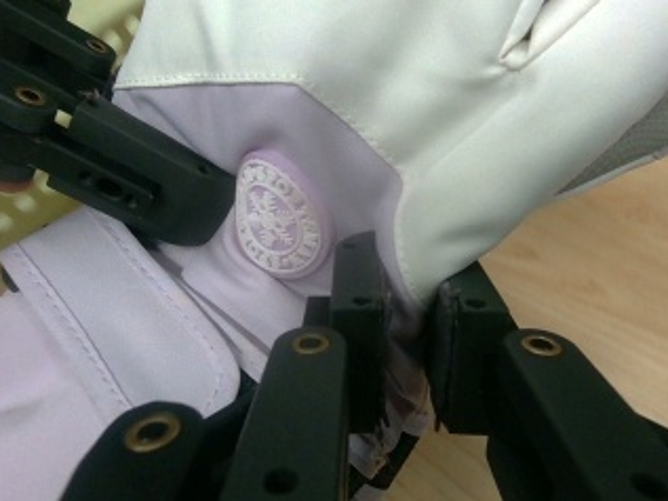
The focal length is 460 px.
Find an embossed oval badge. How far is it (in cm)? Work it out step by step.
Pixel: (283, 232)
Edge pixels: (237, 214), (323, 214)
Size in the image = 323 - 237 = 86 px
Physical size ~ 1.9 cm
Depth = focal length * physical size / size in the image = 460 * 1.9 / 86 = 10.2 cm
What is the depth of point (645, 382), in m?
0.215
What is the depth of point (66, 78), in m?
0.124
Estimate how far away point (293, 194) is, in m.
0.098
